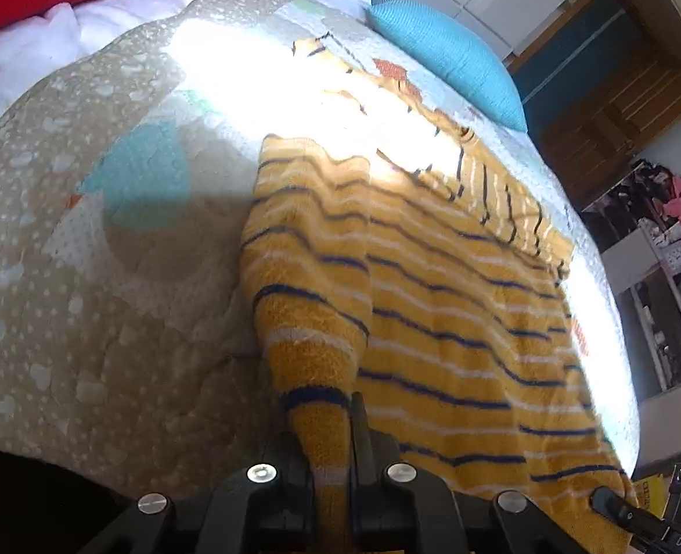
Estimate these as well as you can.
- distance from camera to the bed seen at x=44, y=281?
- roughly 4.5 inches
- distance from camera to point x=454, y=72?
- roughly 25.0 inches
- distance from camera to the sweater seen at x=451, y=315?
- roughly 8.4 inches
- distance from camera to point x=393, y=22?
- roughly 22.4 inches
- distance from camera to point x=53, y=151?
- roughly 5.4 inches
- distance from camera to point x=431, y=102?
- roughly 21.2 inches
